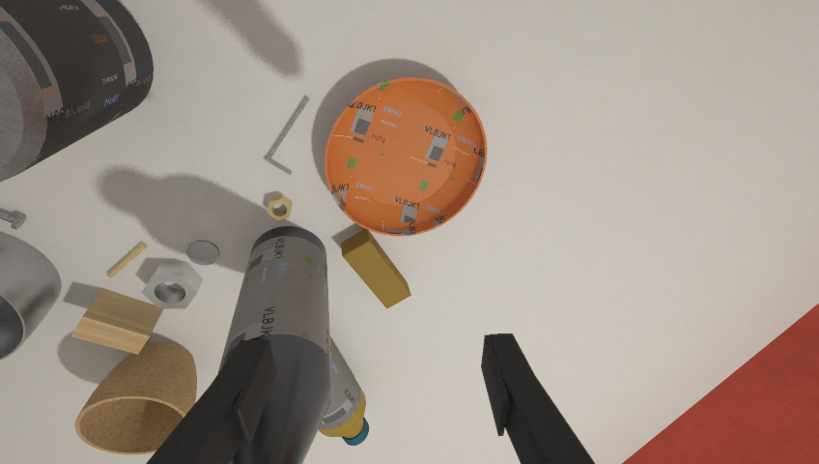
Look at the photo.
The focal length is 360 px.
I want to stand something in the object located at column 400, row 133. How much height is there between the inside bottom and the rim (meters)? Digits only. 0.02
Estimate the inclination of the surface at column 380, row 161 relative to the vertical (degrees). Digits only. 90
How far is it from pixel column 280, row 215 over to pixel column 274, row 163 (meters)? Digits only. 0.04
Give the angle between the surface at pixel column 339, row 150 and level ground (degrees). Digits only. 36
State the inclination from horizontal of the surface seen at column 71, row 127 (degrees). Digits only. 90
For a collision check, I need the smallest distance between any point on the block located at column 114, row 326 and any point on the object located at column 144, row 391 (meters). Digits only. 0.01
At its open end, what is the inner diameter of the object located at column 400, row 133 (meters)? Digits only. 0.11
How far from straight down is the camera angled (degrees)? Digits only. 34
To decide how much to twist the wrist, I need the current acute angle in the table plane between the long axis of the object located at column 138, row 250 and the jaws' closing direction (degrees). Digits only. 36
